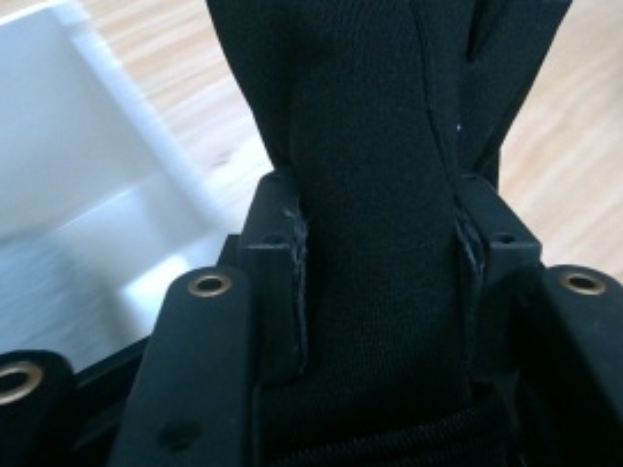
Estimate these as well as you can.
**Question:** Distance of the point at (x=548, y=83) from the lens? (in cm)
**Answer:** Maybe 40 cm.

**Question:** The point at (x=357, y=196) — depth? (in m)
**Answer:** About 0.09 m.

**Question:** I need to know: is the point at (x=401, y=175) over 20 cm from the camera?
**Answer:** Nope

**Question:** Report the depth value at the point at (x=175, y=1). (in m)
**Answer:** About 0.39 m.

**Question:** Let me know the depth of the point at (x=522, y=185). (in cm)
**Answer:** 36 cm.

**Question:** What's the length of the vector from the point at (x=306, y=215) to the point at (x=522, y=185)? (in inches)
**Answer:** approx 12 in

